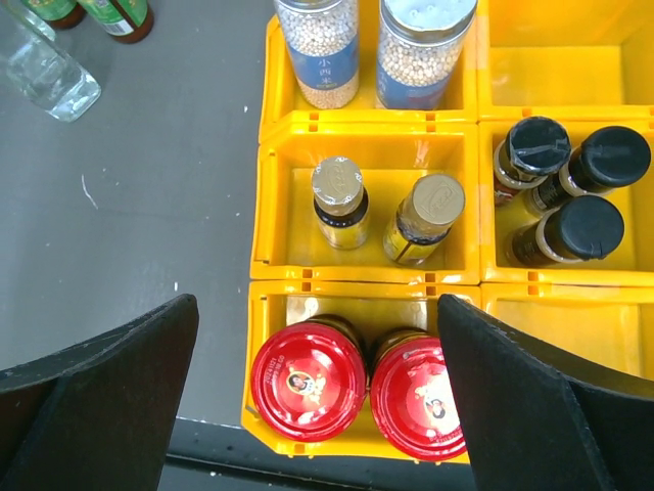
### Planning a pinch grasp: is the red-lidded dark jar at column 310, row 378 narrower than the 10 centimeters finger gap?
yes

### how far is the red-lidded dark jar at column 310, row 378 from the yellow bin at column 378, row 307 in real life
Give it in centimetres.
14.7 centimeters

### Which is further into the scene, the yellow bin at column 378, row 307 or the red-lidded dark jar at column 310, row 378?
the yellow bin

